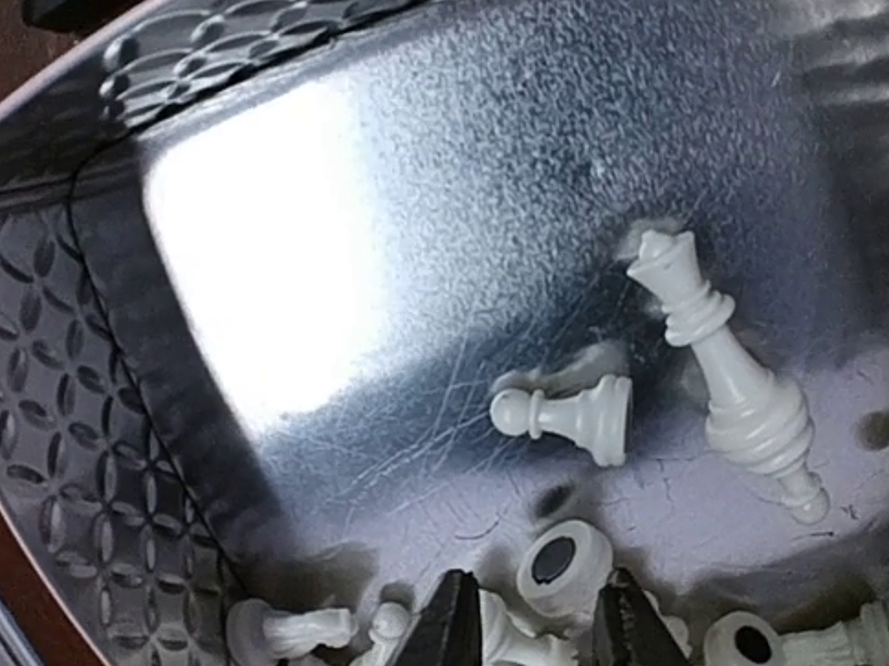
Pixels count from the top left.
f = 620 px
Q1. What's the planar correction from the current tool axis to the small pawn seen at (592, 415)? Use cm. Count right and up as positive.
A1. (0.9, 2.4)

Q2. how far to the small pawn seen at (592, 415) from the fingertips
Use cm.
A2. 3.2

